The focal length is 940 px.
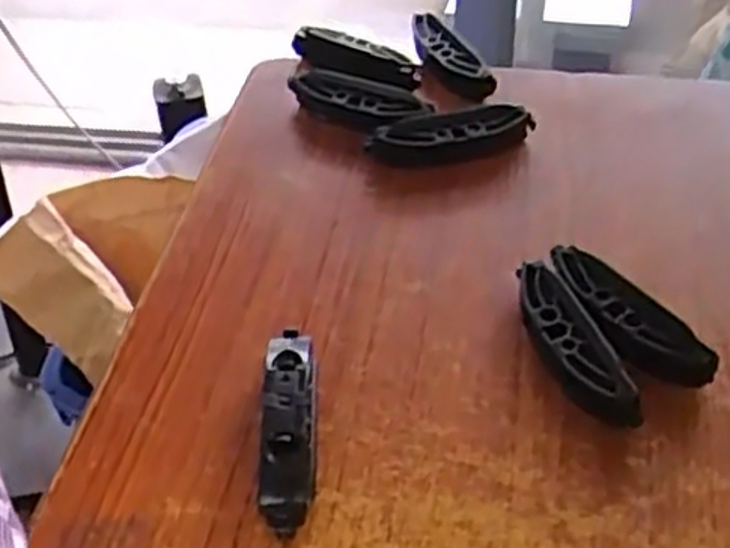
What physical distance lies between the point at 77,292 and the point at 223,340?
0.366 meters

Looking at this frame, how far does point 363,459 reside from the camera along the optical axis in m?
0.325

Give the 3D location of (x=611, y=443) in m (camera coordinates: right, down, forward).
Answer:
(0.086, 0.059, 0.325)

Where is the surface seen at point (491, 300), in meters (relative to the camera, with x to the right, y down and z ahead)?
(0.050, 0.010, 0.370)

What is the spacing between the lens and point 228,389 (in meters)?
0.352

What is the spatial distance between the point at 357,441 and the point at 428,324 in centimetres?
5.9

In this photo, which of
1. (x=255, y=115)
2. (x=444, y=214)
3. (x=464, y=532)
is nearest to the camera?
(x=464, y=532)

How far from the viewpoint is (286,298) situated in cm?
37.8

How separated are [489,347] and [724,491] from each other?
0.319 ft

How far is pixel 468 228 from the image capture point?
408 millimetres

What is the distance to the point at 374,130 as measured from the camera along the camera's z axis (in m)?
0.441

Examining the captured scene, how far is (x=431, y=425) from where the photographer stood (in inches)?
13.15

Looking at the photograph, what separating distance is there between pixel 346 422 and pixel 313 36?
24.5 cm

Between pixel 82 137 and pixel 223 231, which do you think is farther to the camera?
pixel 82 137

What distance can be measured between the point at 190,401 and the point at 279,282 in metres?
0.063

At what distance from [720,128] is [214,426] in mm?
275

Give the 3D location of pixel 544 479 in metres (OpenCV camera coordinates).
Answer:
(0.061, 0.070, 0.318)

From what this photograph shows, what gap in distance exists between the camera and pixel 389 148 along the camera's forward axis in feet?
1.441

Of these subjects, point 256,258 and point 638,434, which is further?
point 256,258

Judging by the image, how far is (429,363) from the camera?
35.2cm

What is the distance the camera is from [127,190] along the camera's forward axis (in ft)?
2.511

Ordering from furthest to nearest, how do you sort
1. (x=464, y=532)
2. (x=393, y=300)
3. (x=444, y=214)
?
(x=444, y=214) → (x=393, y=300) → (x=464, y=532)

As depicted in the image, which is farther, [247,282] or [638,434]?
[247,282]
